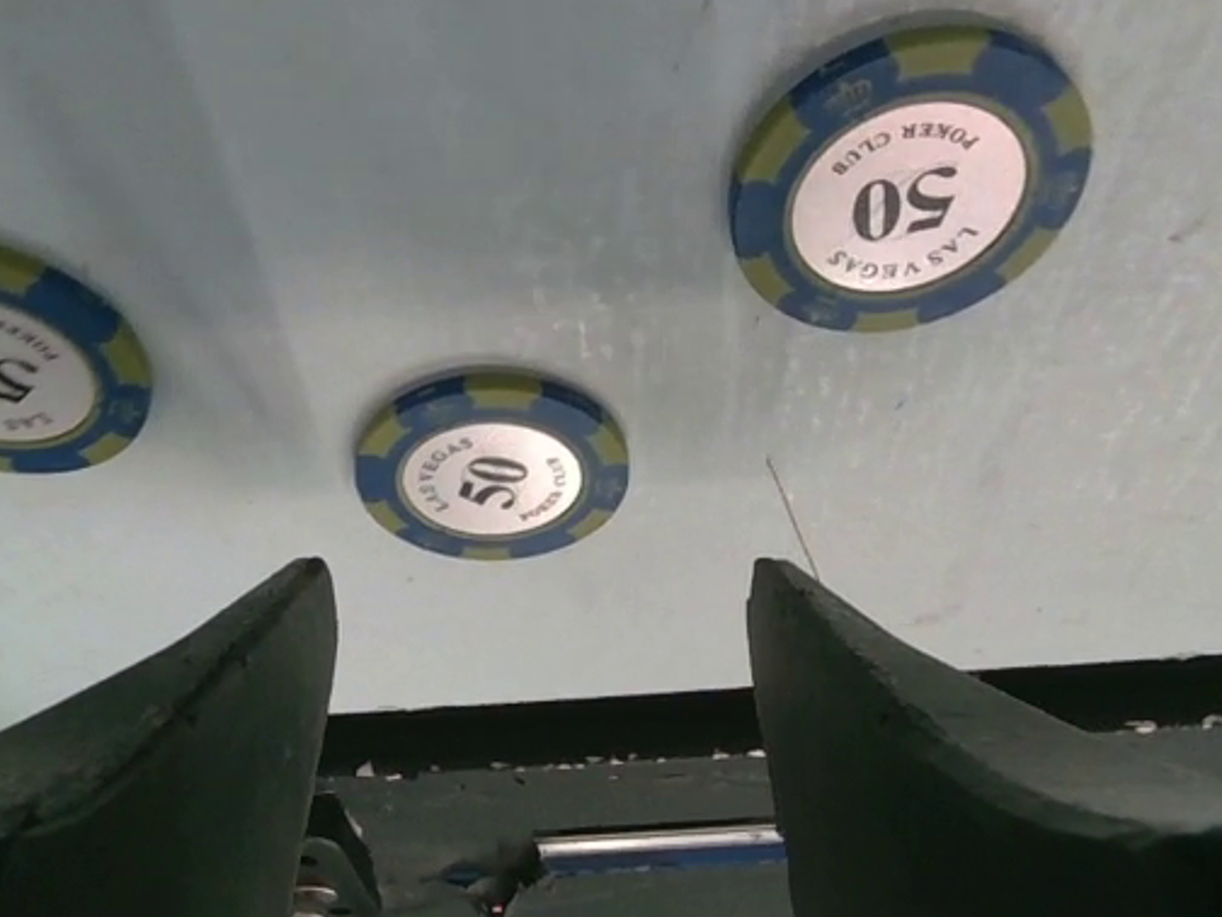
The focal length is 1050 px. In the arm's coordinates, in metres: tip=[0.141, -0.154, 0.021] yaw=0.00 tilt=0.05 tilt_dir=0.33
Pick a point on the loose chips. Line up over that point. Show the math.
Loose chips: at (493, 462)
Spot straight below the gripper: (533, 500)
Error right in the picture ~ -0.006 m
Error up in the picture ~ 0.010 m
Picture right, in the arm's axes = (cos(yaw), sin(yaw)) = (cos(0.00), sin(0.00)) = (1.000, 0.000)
Picture up, in the arm's axes = (-sin(yaw), cos(yaw)) = (0.000, 1.000)
Move = error right * picture right + error up * picture up = -0.006 * (1.000, 0.000) + 0.010 * (0.000, 1.000) = (-0.006, 0.010) m
New position = tip + move = (0.141, -0.154) + (-0.006, 0.010) = (0.135, -0.144) m
Distance to move = sqrt((-0.006)**2 + 0.010**2) = 0.012 m
Already lined up (within 0.02 m)? 0.012 < 0.02, so yes
